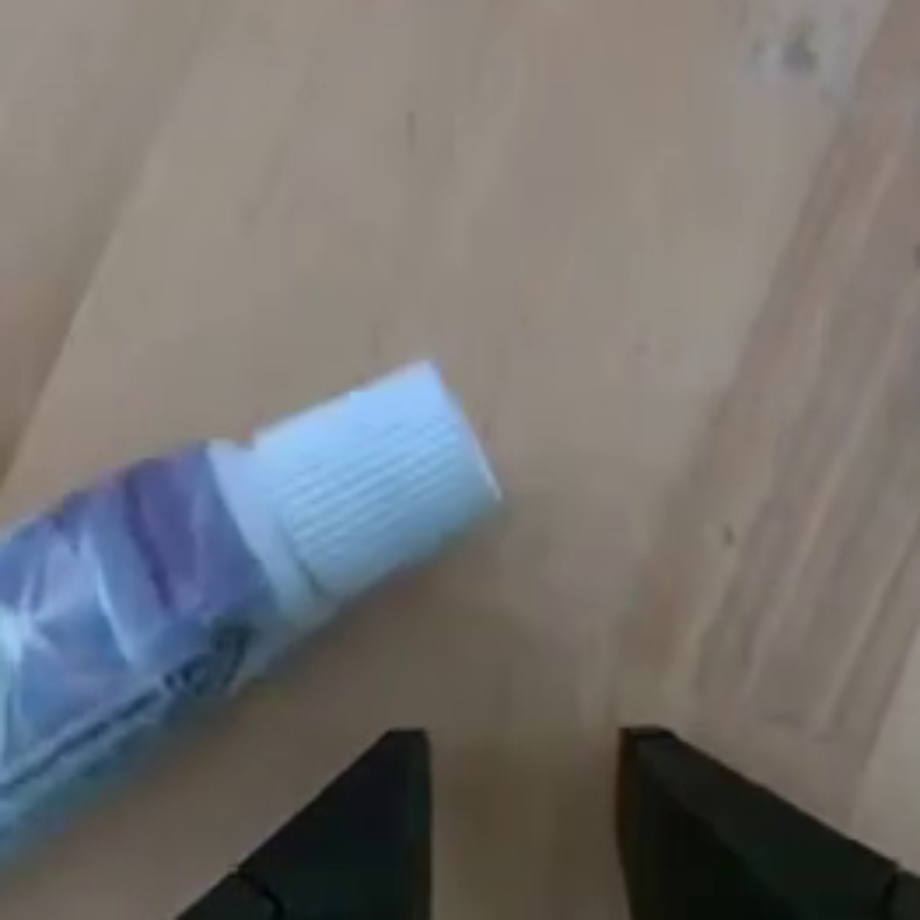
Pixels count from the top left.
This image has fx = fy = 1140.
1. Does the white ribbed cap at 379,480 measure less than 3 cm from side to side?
yep
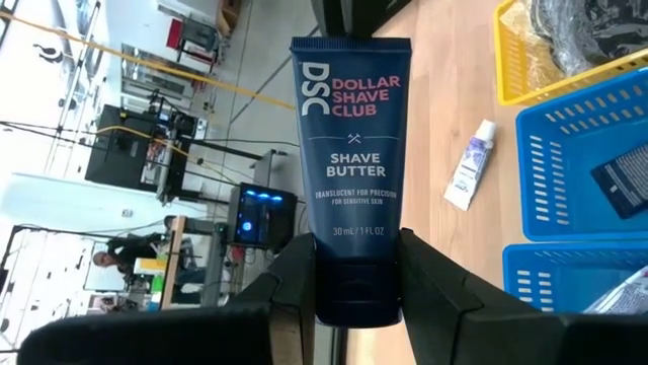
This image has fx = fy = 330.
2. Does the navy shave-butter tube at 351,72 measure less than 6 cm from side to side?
yep
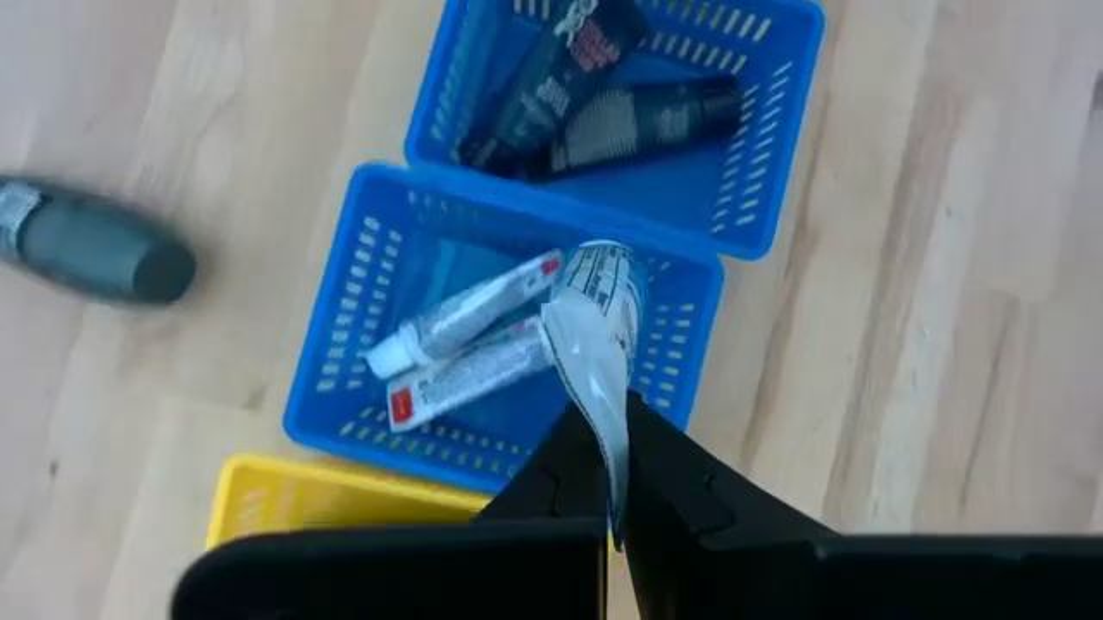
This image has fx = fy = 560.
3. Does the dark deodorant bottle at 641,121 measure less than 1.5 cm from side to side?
nope
